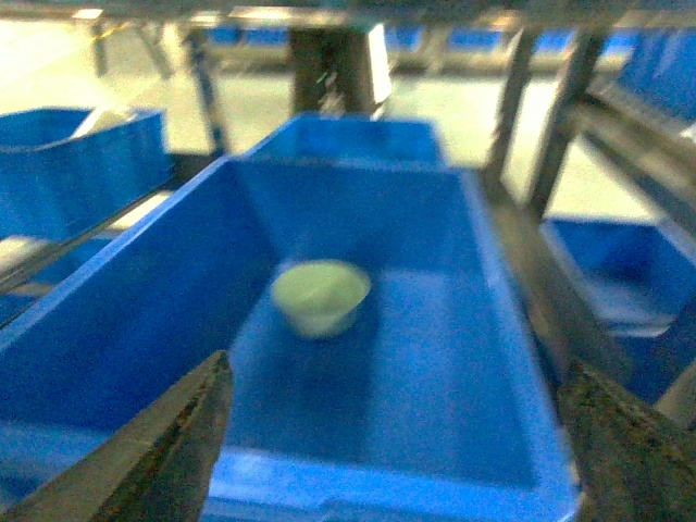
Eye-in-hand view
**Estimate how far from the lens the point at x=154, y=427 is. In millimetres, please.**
72 millimeters from the camera.

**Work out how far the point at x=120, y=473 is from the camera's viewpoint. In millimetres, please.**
Somewhere near 64 millimeters.

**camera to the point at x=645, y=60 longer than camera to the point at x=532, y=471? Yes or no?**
Yes

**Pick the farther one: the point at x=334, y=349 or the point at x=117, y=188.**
Looks like the point at x=117, y=188.

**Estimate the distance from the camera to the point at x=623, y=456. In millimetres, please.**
Roughly 79 millimeters from the viewpoint.

